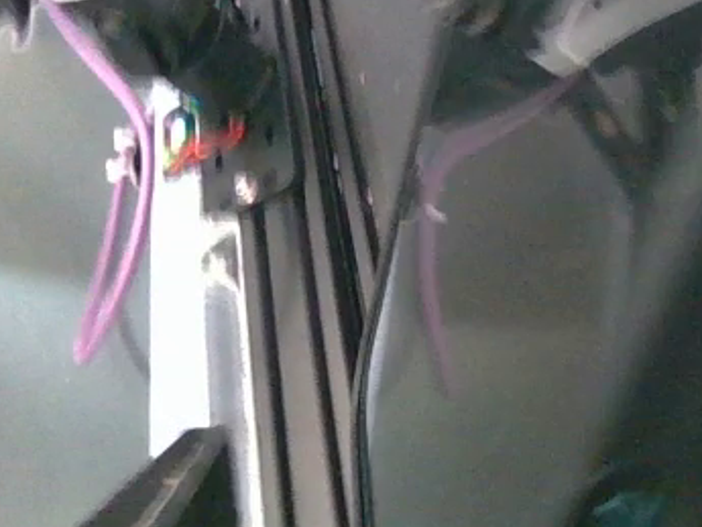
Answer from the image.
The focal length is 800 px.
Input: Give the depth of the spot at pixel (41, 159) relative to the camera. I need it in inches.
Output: 26.0 inches.
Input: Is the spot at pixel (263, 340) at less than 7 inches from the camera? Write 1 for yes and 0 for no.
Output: 0
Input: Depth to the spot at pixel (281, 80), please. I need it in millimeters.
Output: 529 millimeters.
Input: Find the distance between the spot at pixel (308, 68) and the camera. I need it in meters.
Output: 0.537 meters.
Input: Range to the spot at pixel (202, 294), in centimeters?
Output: 49.1 centimeters.
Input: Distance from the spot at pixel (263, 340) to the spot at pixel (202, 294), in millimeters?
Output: 63 millimeters.
